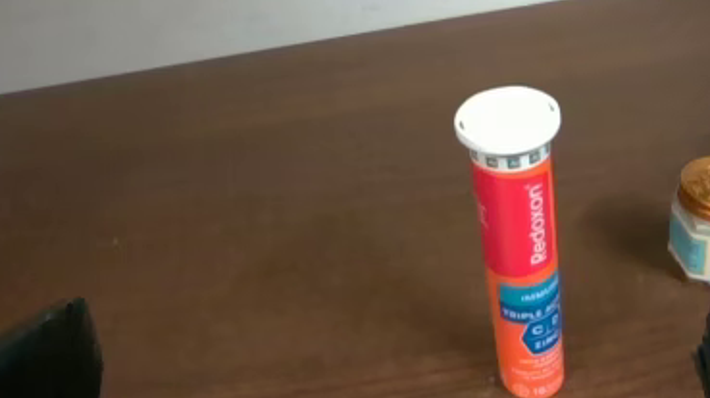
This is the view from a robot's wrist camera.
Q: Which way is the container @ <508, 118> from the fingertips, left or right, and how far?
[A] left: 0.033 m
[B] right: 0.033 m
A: B
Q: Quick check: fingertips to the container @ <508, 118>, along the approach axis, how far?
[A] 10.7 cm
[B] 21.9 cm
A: A
